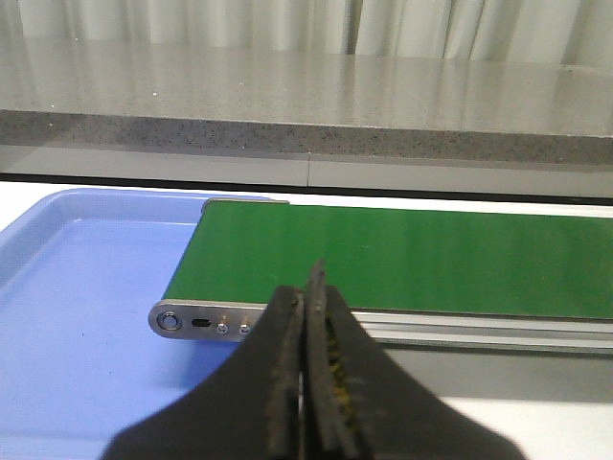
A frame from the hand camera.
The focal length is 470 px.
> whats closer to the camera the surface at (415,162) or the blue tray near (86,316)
The blue tray near (86,316).
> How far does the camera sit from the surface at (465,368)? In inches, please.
14 in.
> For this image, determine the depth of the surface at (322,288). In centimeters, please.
12 cm.
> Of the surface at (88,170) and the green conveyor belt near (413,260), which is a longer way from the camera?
The surface at (88,170).
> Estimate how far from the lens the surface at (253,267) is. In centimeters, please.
34 cm.
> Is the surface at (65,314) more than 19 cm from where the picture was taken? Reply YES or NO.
YES.
